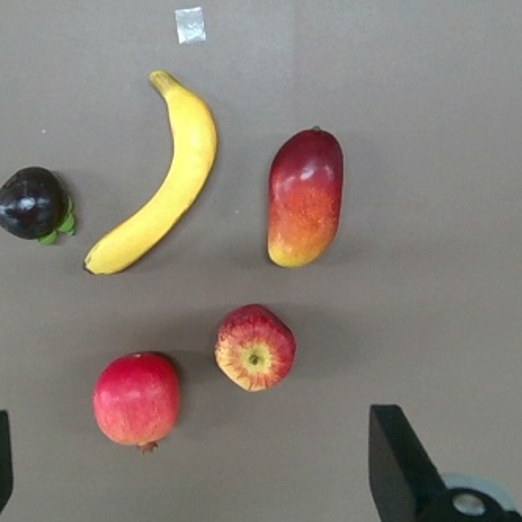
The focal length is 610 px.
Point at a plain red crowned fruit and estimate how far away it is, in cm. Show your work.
Location: (135, 400)
Opposite edges: (122, 445), (152, 352)
Apparent size = √((152 − 122)² + (445 − 352)²) = 98 px
Actual size ≈ 8.1 cm
Depth = focal length × actual size / apparent size = 610 × 8.1 / 98 = 50.4 cm
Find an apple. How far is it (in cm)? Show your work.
Location: (256, 345)
Opposite edges: (224, 318), (282, 376)
Apparent size = √((282 − 224)² + (376 − 318)²) = 82 px
Actual size ≈ 7.0 cm
Depth = focal length × actual size / apparent size = 610 × 7.0 / 82 = 52.1 cm
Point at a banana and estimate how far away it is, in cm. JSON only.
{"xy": [124, 246], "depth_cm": 53.0}
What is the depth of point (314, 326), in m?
0.574
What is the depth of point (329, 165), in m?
0.502
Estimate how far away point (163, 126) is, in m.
0.551
